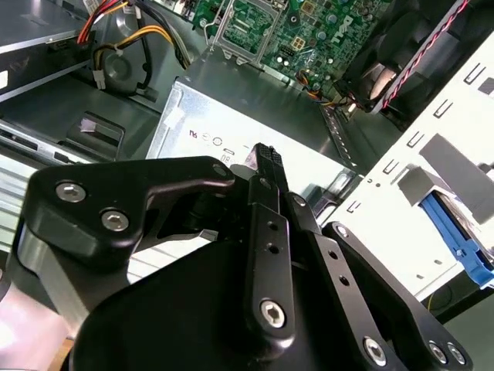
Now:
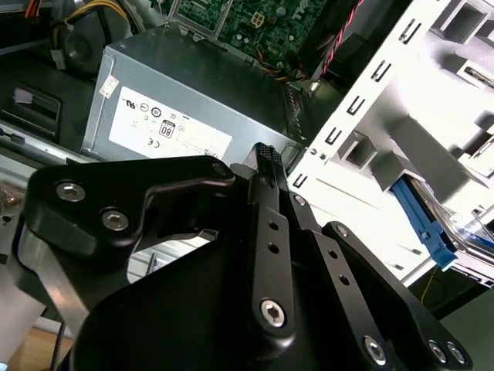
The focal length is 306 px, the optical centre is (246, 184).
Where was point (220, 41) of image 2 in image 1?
[261, 63]
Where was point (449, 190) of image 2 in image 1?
[489, 212]
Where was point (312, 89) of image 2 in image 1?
[349, 110]
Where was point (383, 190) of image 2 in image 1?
[412, 205]
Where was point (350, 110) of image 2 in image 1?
[409, 144]
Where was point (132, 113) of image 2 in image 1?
[193, 142]
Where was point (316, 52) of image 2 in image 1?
[362, 79]
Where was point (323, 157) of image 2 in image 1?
[378, 185]
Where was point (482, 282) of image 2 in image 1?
out of view
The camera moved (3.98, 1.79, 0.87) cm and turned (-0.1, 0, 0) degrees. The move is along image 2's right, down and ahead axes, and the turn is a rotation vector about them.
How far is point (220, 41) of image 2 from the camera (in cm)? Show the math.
Same point in image 1: (261, 63)
Lens distortion: small
Without the rotation = (261, 63) rotated by (0.1, 0, 0) degrees = (261, 62)
Parallax in x = 261 − 220 = 41 px
Pixels from centre = 261 − 246 = 15 px
Depth = (focal length × move right − pixels from centre × move ahead) / parallax = (306 × 3.98 − 15 × 0.87) / 41 = (1217.88 − 13.05) / 41 = 1204.83 / 41 = 29.4 cm
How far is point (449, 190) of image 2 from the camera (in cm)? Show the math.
Same point in image 1: (489, 212)
Lens distortion: small
Without the rotation = (489, 212) rotated by (0.1, 0, 0) degrees = (489, 211)
Parallax in x = 489 − 449 = 40 px
Pixels from centre = 489 − 246 = 243 px
Depth = (focal length × move right − pixels from centre × move ahead) / parallax = (306 × 3.98 − 243 × 0.87) / 40 = (1217.88 − 211.41) / 40 = 1006.47 / 40 = 25.2 cm
